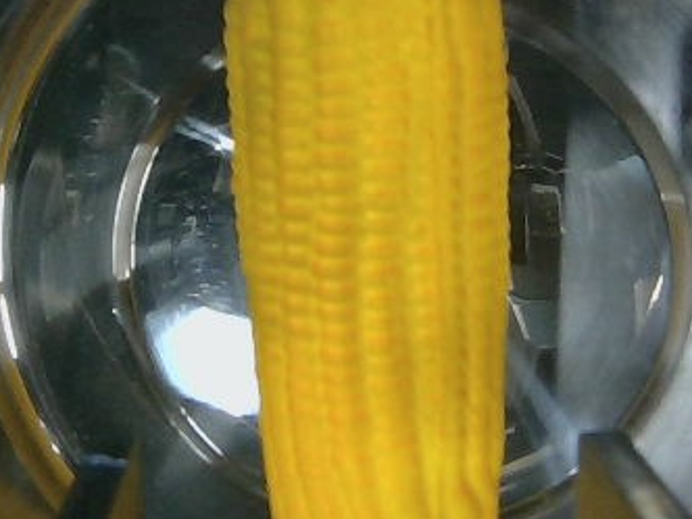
<question>What translation, sideways and vertical only, points the jaws at the corn located at x=365, y=44? Use a full sentence.</question>
<answer>The gripper is lined up with the corn located at x=365, y=44 once it moves 0 cm right and 7 cm up.</answer>
